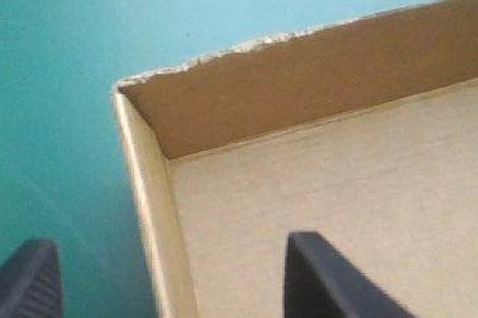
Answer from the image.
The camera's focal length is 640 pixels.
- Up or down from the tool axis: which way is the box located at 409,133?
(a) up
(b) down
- b
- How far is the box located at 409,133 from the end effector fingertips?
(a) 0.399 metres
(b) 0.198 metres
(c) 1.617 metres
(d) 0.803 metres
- b
